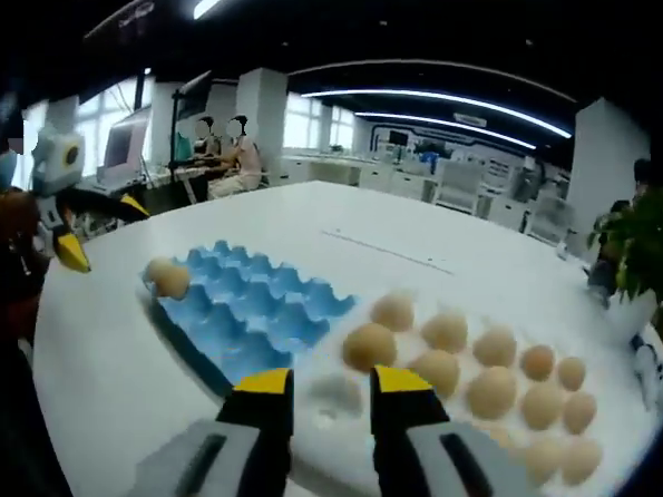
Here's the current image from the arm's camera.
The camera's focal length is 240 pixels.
What's the 3D distance point <281, 380> to point <384, 218> (m)? Return JSON.
Answer: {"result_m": 0.582}
So how far is point <411, 337> from point <294, 120> (m)? Return JSON.
Answer: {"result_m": 6.005}
Compute the depth of point <384, 218> in camera coordinates. [m] Return JSON.
Answer: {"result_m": 0.626}
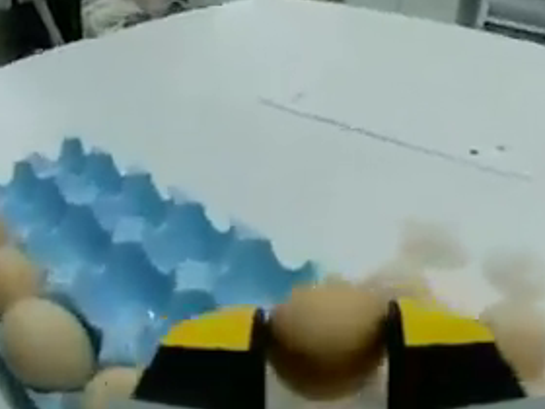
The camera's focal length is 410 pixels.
What's the 3D distance point <209, 10> to point <121, 139> (m)? Return JSON.
Answer: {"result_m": 0.604}
So how far is point <485, 6> from point <172, 273> (m)? Return JSON.
Answer: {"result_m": 2.398}
Compute the depth of point <485, 6> in camera coordinates. [m] Return JSON.
Answer: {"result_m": 1.898}
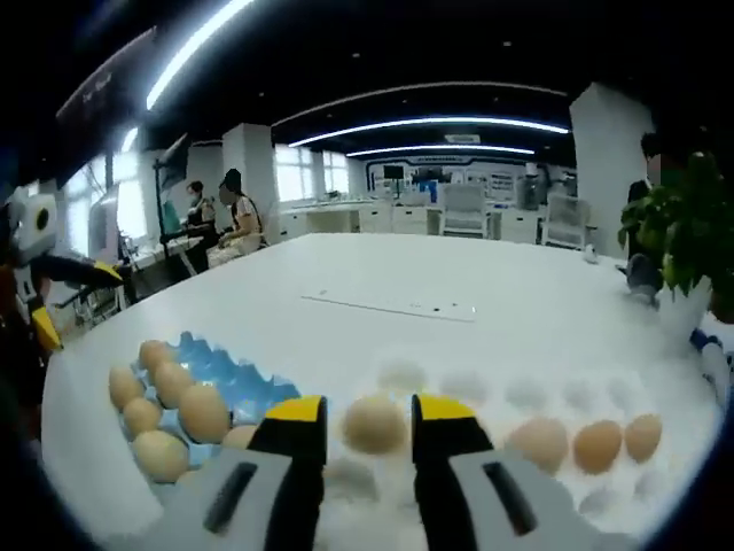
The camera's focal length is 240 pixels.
What's the 3D distance point <346, 126> to point <303, 218> (m)? Return JSON.
Answer: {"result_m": 2.857}
So how far is point <396, 117> from point <188, 362> (m)? Return JSON.
Answer: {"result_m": 5.135}
Compute the depth of point <188, 362> in camera coordinates. [m] Return JSON.
Answer: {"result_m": 0.203}
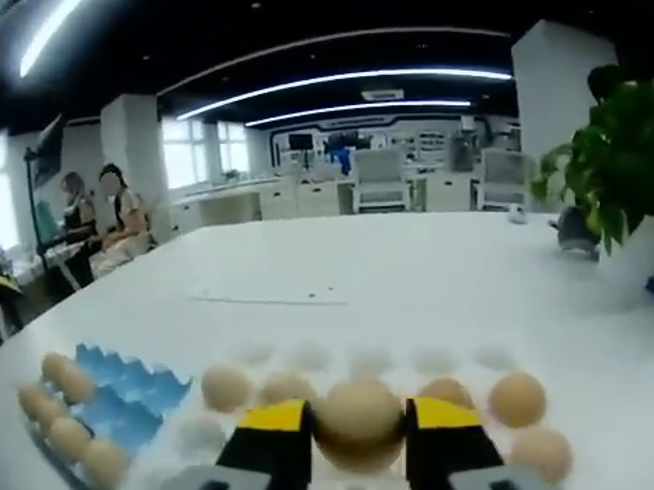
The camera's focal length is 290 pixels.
What's the 3D distance point <211, 385> to point <182, 378> (m)? Return JSON.
Answer: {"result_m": 0.065}
So how far is point <223, 258> from point <202, 103> (m)? Return JSON.
Answer: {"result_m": 5.363}
Compute the depth of point <223, 258> in camera coordinates. [m] Return JSON.
Answer: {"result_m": 0.669}
